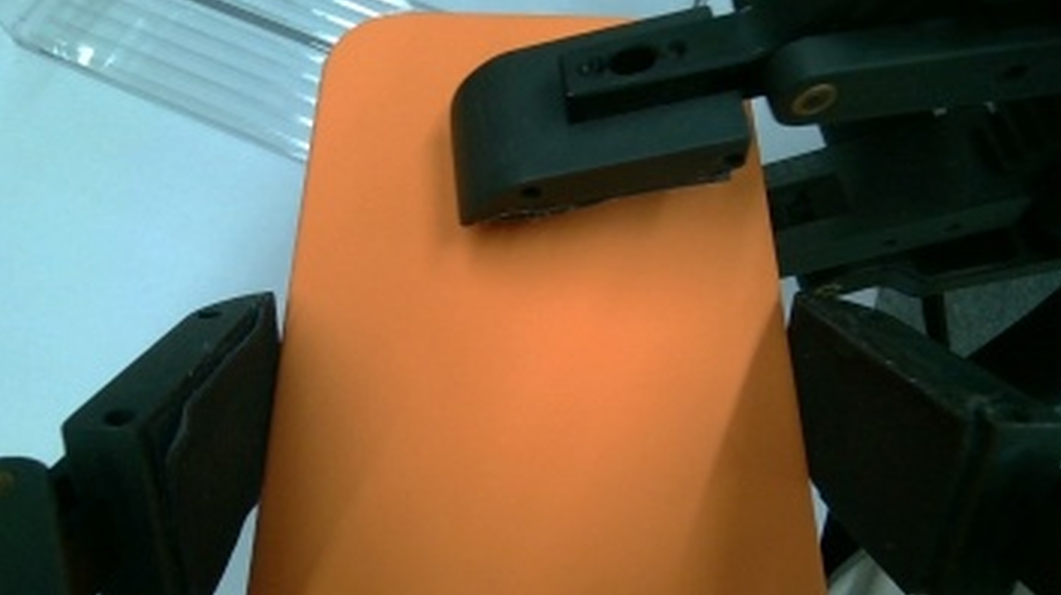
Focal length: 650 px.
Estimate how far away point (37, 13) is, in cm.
27.0
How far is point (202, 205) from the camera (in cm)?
24.9
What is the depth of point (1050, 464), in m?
0.061
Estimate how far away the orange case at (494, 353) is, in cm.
8.7
